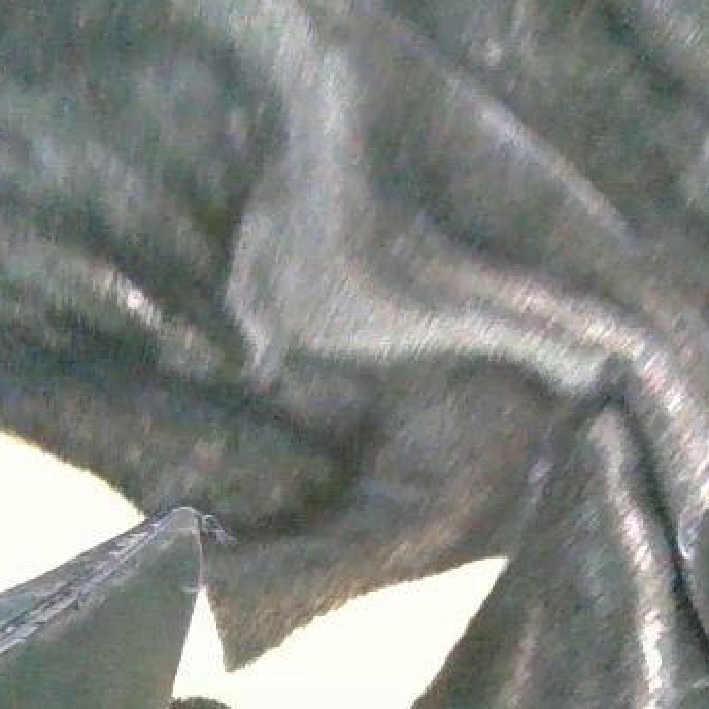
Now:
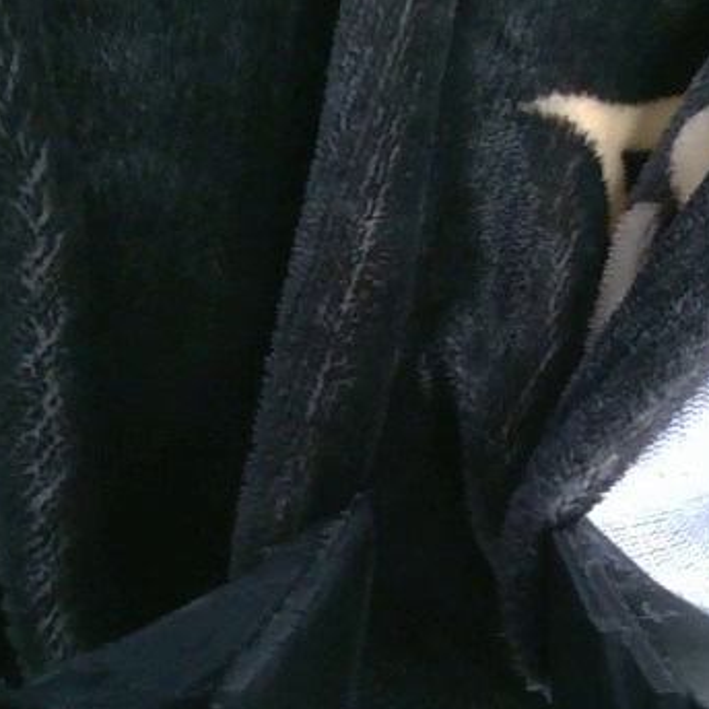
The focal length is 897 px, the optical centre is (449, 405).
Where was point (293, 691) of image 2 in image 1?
on the gripper
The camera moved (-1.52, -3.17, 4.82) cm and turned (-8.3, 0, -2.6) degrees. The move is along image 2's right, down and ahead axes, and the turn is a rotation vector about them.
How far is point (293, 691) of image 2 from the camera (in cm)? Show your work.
Match in image 1: it moves with the camera, so can't triangulate
Estimated depth ≈ 9.8 cm
